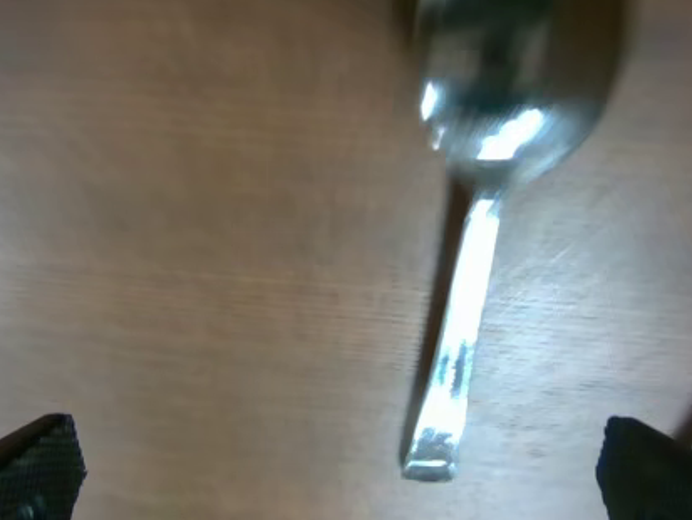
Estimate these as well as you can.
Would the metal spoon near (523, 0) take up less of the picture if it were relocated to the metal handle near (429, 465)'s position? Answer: Yes
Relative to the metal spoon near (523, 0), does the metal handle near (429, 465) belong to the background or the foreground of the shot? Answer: The background
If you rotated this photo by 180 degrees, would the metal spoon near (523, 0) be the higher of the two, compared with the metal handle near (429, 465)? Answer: No
